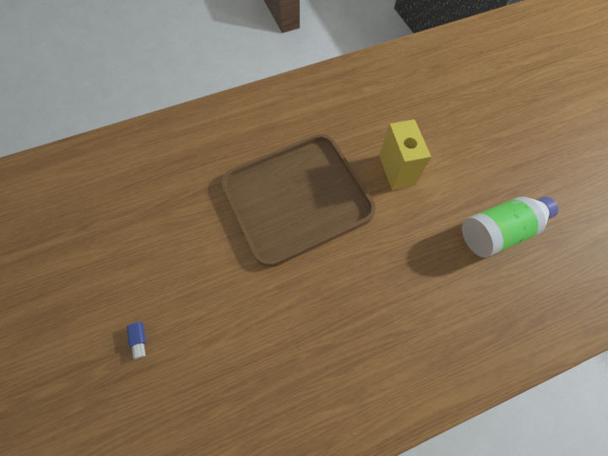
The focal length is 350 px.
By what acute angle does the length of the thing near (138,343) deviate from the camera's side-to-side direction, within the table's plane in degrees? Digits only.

71

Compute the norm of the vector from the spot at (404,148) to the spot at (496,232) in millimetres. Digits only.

156

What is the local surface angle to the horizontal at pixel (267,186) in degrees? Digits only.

0

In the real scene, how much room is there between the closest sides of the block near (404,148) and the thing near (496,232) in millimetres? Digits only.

85

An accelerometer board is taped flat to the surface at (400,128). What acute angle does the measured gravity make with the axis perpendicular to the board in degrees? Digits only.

0

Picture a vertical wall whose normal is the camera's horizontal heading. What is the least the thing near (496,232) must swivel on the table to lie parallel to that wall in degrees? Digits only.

23

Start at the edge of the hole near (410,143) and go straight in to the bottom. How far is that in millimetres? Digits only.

18

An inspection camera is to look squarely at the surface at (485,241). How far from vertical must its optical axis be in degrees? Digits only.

90

